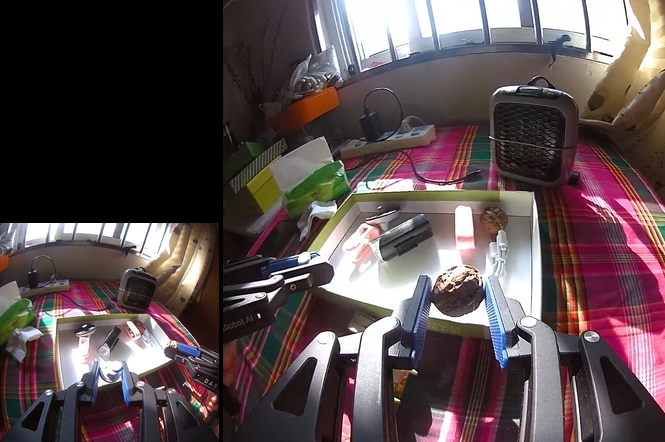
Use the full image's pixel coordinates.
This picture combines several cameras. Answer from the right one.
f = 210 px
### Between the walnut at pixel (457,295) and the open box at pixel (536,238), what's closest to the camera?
The walnut.

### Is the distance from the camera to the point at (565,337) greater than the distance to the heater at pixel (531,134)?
No.

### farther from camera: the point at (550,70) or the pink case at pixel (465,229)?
The point at (550,70).

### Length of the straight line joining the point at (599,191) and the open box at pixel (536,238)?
Roughly 17.1 centimetres.

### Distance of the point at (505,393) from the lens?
Roughly 11.2 centimetres.

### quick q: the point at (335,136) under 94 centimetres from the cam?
Yes.

